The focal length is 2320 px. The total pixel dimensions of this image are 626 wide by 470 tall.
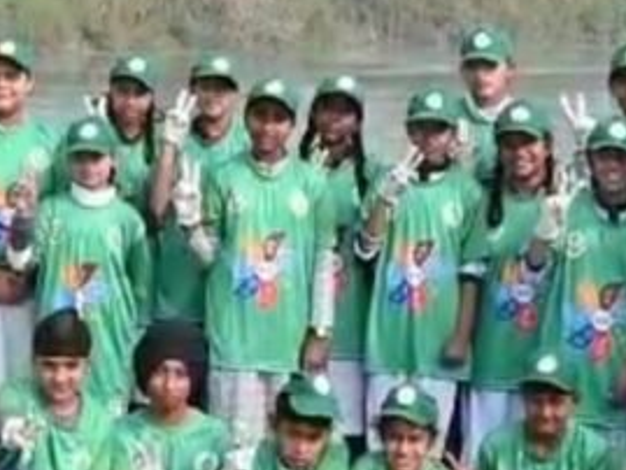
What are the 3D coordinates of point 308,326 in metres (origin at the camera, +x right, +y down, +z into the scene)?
(-0.01, 0.24, 6.13)

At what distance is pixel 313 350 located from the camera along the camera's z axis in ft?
20.1

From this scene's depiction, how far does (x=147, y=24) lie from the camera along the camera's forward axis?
30527 mm

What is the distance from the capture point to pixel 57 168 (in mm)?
6148

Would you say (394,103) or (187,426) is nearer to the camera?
(187,426)

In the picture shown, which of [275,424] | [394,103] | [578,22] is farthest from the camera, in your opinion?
[578,22]

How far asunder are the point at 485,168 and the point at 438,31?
2788cm

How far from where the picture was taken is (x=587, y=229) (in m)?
5.86

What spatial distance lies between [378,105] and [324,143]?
53.6ft

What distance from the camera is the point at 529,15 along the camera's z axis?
3494 centimetres

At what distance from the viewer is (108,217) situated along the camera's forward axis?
6035 mm

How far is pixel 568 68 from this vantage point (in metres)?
30.6

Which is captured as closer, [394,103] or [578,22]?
[394,103]

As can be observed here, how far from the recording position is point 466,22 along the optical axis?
113 feet

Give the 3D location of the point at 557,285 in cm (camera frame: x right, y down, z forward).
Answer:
(61, 13, 591)

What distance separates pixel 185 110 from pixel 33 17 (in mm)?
23722

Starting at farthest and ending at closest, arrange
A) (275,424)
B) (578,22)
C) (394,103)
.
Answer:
(578,22) > (394,103) > (275,424)

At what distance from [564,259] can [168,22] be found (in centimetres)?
2578

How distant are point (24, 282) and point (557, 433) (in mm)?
1460

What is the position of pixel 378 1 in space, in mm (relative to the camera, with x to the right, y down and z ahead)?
(925, -3358, 33660)

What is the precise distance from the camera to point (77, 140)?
5999mm

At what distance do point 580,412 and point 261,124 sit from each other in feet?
3.61

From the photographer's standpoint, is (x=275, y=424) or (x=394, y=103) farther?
(x=394, y=103)
